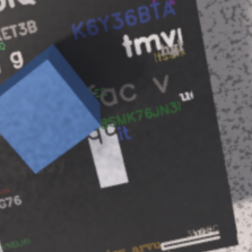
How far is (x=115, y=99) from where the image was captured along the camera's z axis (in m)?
0.24

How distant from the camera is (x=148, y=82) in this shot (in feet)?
0.77

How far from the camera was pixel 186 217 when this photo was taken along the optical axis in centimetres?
25.4

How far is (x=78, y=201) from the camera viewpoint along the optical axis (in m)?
0.25
